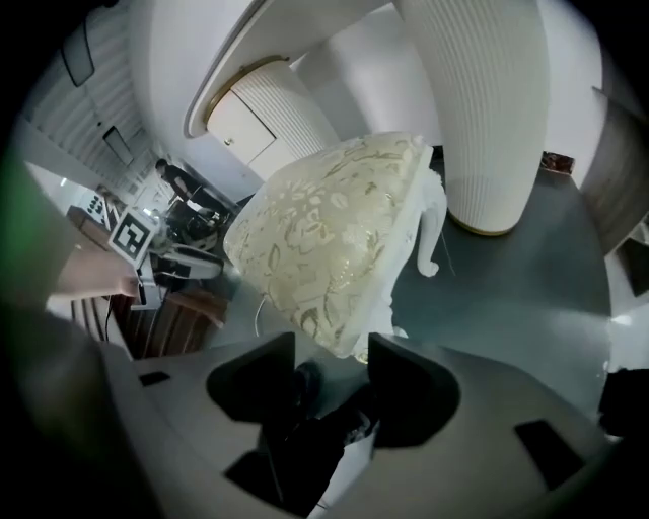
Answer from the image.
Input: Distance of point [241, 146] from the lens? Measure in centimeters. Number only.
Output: 43.6
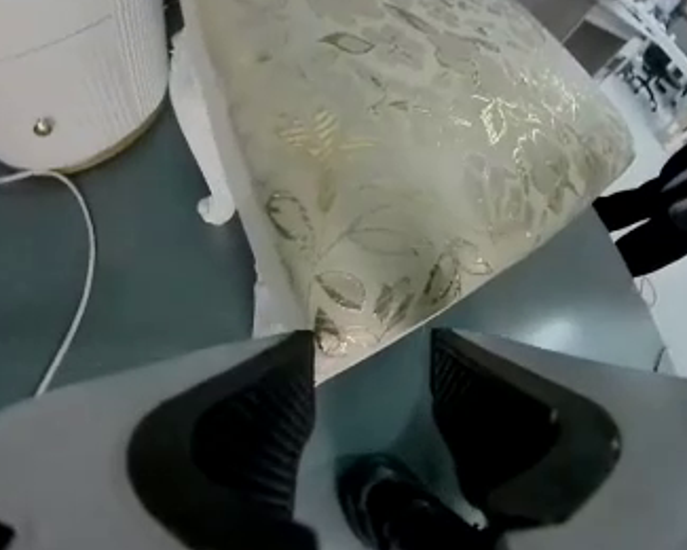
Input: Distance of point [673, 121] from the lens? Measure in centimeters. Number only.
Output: 192.0
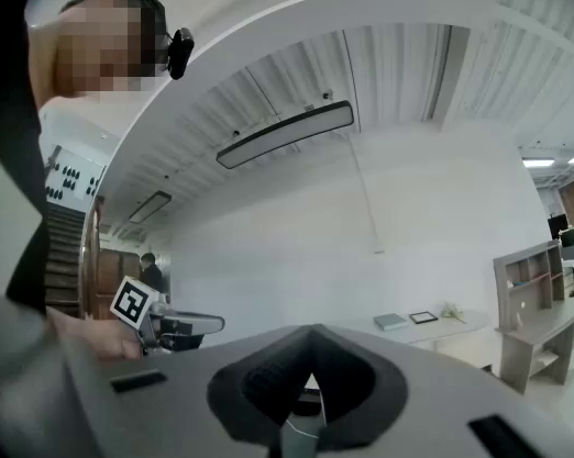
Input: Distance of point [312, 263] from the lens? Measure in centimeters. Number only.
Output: 149.9
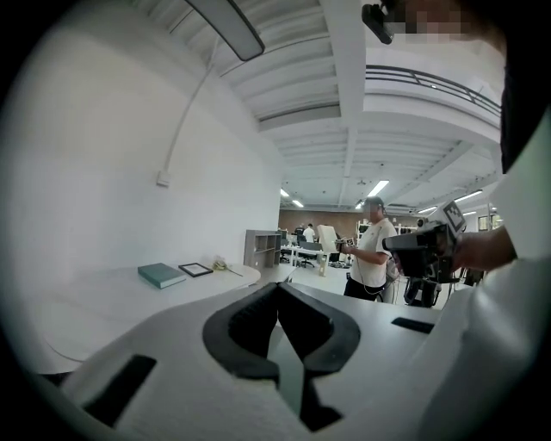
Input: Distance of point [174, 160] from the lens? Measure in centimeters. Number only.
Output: 73.8
